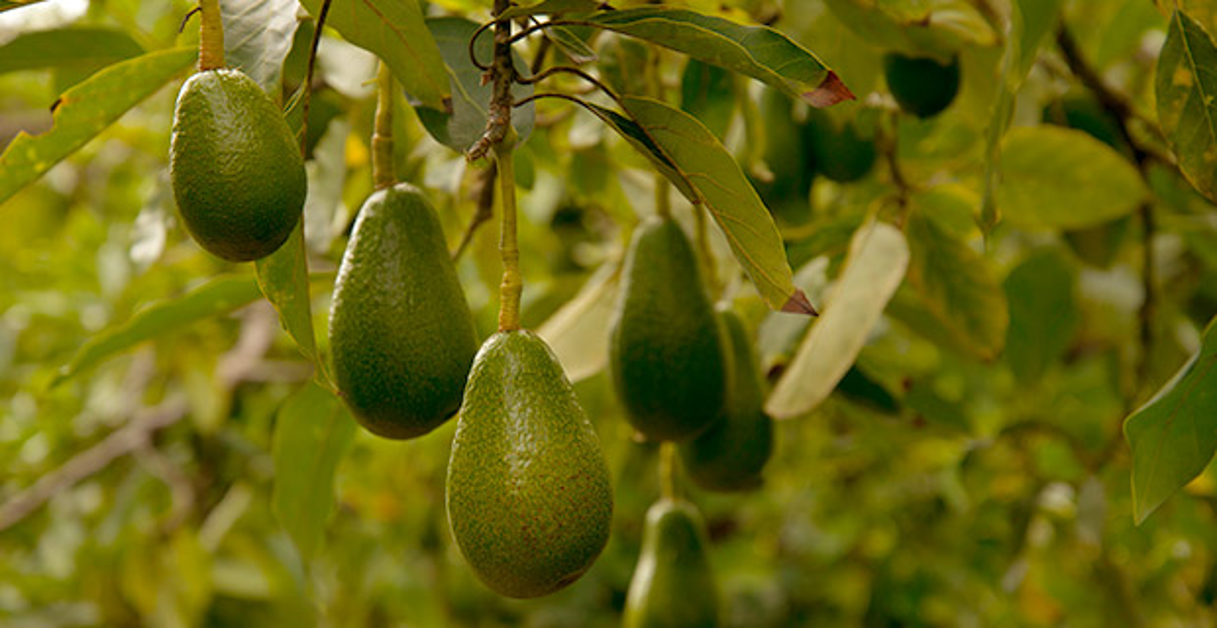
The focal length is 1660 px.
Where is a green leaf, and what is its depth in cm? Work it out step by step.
Location: (723, 199)
Opposite edges: (650, 99), (807, 313)
Size in pixels = √((807 − 650)² + (313 − 99)²) = 265 px
Real size ≈ 11.3 cm
Distance = focal length × real size / size in pixels = 1660 × 11.3 / 265 = 70.8 cm
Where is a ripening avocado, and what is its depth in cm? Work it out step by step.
Location: (527, 471)
Opposite edges: (513, 332), (538, 595)
Size in pixels = √((538 − 513)² + (595 − 332)²) = 264 px
Real size ≈ 10.5 cm
Distance = focal length × real size / size in pixels = 1660 × 10.5 / 264 = 66.0 cm
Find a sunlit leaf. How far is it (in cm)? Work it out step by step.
Location: (843, 320)
Opposite edges: (786, 417), (898, 230)
Size in pixels = √((898 − 786)² + (417 − 230)²) = 218 px
Real size ≈ 11.9 cm
Distance = focal length × real size / size in pixels = 1660 × 11.9 / 218 = 90.6 cm
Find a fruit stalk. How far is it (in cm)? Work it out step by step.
Location: (383, 132)
Opposite edges: (381, 189), (383, 63)
Size in pixels = √((383 − 381)² + (189 − 63)²) = 126 px
Real size ≈ 5.9 cm
Distance = focal length × real size / size in pixels = 1660 × 5.9 / 126 = 77.7 cm
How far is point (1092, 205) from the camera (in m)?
1.095
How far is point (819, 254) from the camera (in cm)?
107.8
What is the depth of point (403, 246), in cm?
74.1
